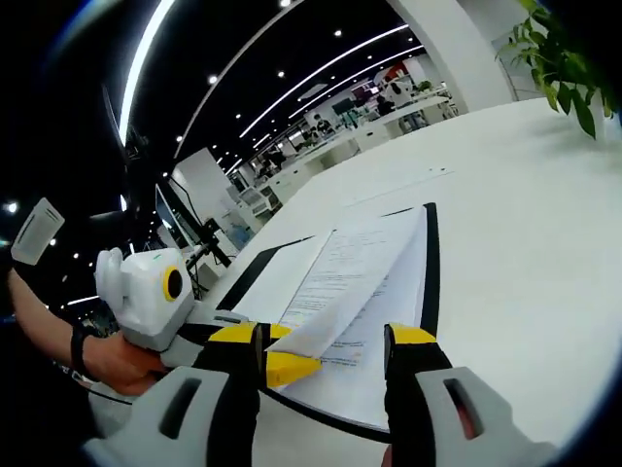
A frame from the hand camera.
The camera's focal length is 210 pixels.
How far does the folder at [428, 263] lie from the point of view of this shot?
8.3 inches

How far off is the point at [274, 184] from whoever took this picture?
114.9 inches

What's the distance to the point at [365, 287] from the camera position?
9.1 inches

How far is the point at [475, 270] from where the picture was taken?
6.4 inches

